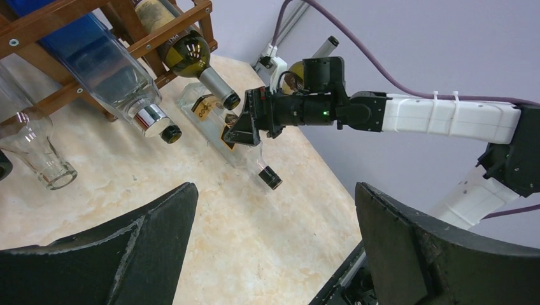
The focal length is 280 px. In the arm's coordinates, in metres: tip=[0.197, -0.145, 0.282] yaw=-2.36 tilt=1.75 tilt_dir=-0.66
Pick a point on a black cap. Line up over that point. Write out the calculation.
Black cap: pixel (269, 176)
Where the gripper would land: below the image
Error right in the image ≈ 0.154 m
Error up in the image ≈ 0.316 m
Image right, in the arm's axes = (cos(yaw), sin(yaw)) = (cos(-2.36), sin(-2.36)) = (-0.710, -0.704)
Image up, in the arm's axes = (-sin(yaw), cos(yaw)) = (0.704, -0.710)
Move = error right × image right + error up × image up = 0.154 × (-0.710, -0.704) + 0.316 × (0.704, -0.710) = (0.113, -0.333) m
New position = tip + move = (0.197, -0.145) + (0.113, -0.333) = (0.310, -0.478) m
Length of the move = √(0.113² + (-0.333)²) = 0.352 m
Lined up to begin with (within 0.02 m)? 0.352 ≥ 0.02, so no
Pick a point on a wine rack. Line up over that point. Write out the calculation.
Wine rack: pixel (23, 30)
Where the gripper would land: below the image
Error right in the image ≈ -0.210 m
Error up in the image ≈ 0.155 m
Image right, in the arm's axes = (cos(yaw), sin(yaw)) = (cos(-2.36), sin(-2.36)) = (-0.710, -0.704)
Image up, in the arm's axes = (-sin(yaw), cos(yaw)) = (0.704, -0.710)
Move = error right × image right + error up × image up = -0.210 × (-0.710, -0.704) + 0.155 × (0.704, -0.710) = (0.258, 0.038) m
New position = tip + move = (0.197, -0.145) + (0.258, 0.038) = (0.455, -0.107) m
Length of the move = √(0.258² + 0.038²) = 0.261 m
Lined up to begin with (within 0.02 m)? 0.261 ≥ 0.02, so no
